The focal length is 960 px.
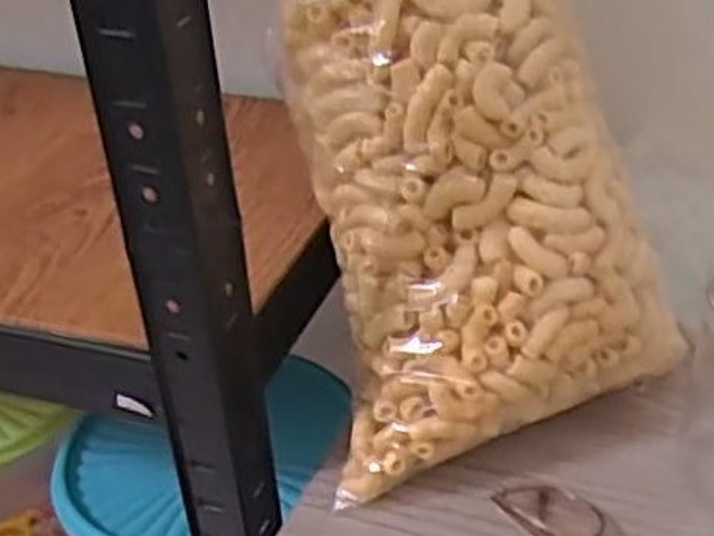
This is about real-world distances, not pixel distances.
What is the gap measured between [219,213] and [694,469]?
0.29 m

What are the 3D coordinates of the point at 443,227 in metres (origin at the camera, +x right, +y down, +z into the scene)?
(0.046, -0.021, 0.502)

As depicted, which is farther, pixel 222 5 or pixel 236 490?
pixel 222 5

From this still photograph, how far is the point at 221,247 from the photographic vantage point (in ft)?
1.53

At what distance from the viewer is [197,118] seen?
0.43 m

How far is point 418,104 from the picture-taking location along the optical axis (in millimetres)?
493

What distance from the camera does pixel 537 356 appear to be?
1.616 ft

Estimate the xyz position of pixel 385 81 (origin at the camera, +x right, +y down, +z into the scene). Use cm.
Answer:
(1.6, -9.5, 49.9)

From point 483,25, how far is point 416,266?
0.13 m

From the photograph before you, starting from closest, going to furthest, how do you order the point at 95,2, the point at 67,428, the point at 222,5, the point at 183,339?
1. the point at 95,2
2. the point at 183,339
3. the point at 67,428
4. the point at 222,5

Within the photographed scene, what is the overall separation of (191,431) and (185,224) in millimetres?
126

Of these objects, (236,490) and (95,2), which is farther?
(236,490)

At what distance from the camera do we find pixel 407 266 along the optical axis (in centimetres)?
50.7

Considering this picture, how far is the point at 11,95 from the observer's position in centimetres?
80.9

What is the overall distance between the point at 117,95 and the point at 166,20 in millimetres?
41

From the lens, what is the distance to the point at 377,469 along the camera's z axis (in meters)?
0.50

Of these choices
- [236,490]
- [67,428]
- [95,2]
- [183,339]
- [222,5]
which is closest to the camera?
[95,2]

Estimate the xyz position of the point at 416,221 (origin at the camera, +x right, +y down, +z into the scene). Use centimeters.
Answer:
(3.2, -2.4, 50.4)

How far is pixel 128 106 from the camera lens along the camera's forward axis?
1.363 feet

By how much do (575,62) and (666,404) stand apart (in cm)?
21.2

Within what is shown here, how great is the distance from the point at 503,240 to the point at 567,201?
3.9cm

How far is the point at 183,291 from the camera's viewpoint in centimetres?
46.3

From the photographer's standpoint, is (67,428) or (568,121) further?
(67,428)
